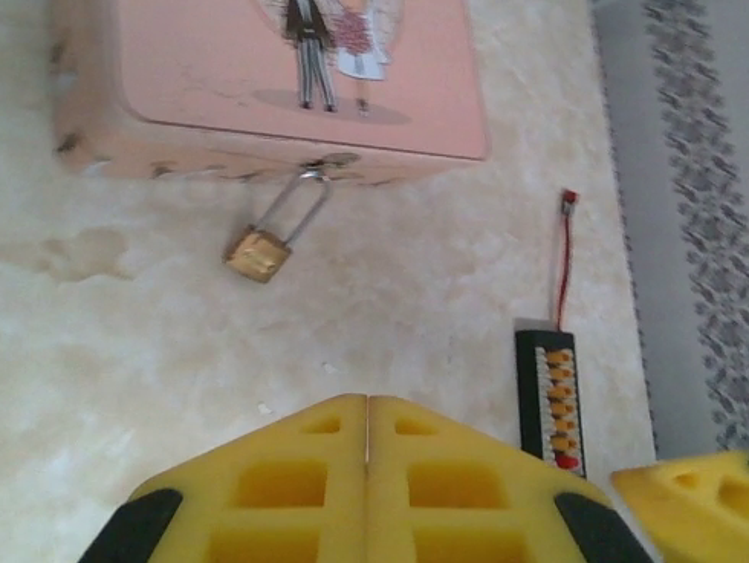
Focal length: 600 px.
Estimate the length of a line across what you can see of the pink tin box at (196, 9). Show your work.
Real size ≈ 24.7 cm
Edge pixels: (52, 9), (463, 9)
Apparent size = 463 - 52 = 411 px
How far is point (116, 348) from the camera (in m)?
0.294
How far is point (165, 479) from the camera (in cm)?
6.7
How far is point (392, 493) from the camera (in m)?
0.065
